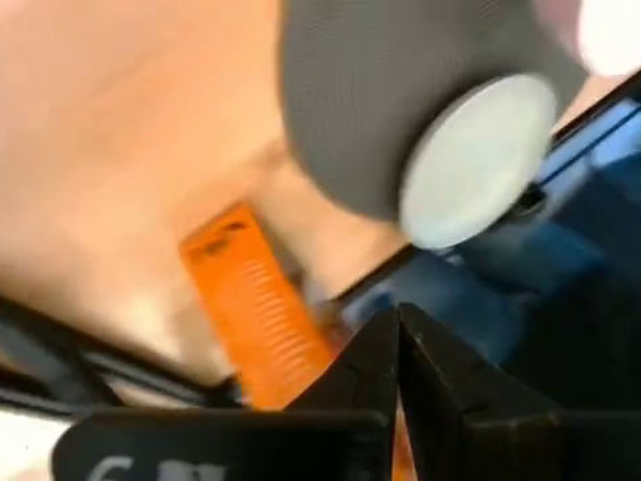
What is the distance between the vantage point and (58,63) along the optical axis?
0.760 ft

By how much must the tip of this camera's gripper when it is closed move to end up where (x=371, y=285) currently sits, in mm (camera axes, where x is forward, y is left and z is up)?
(409, -44, -34)

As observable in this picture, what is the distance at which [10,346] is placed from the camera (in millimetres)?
299

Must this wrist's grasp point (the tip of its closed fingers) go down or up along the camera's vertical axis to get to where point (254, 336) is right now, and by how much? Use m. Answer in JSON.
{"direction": "down", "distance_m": 0.043}

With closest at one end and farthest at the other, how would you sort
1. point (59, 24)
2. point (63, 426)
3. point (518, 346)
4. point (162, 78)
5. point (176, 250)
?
point (59, 24), point (162, 78), point (176, 250), point (63, 426), point (518, 346)

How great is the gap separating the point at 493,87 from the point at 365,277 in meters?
0.247

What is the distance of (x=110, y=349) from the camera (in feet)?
1.249

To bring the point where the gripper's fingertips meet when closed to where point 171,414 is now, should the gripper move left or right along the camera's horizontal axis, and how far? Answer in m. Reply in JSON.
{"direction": "left", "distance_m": 0.031}

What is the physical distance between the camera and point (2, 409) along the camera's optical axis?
0.344 metres

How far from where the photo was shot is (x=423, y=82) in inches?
13.82

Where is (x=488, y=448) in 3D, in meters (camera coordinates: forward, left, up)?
(0.048, -0.019, -0.024)

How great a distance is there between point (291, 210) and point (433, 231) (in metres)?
0.166

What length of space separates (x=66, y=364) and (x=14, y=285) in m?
0.063

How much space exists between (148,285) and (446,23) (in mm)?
311

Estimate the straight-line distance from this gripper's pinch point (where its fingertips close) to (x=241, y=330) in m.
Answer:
0.201

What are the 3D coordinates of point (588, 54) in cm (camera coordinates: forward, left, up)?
(29.7, -19.3, 13.4)

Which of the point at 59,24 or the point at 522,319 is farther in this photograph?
the point at 522,319

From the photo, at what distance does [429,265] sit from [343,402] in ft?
1.763

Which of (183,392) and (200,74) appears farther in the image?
(183,392)

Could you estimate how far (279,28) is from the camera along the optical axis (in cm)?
27.0

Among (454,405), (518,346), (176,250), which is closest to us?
(454,405)

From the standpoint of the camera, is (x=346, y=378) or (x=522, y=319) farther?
(x=522, y=319)

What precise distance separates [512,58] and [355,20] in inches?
7.00

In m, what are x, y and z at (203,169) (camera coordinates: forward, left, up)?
(0.311, 0.082, 0.050)

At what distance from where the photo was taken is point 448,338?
8.1cm

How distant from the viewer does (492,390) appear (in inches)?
2.43

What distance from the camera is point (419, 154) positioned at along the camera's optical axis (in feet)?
1.255
